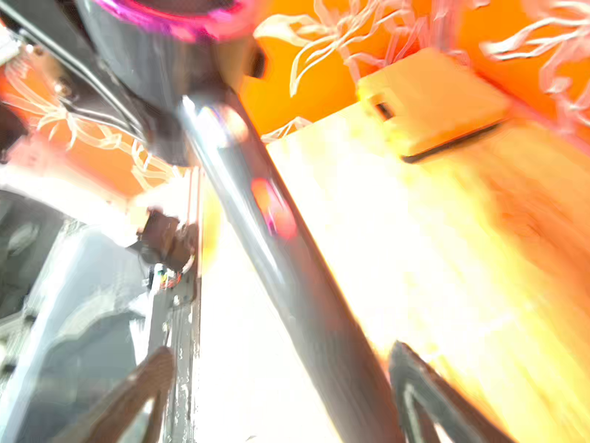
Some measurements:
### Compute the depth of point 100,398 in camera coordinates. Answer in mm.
453

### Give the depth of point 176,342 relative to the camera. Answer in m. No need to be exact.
0.47

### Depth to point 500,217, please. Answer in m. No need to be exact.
0.41

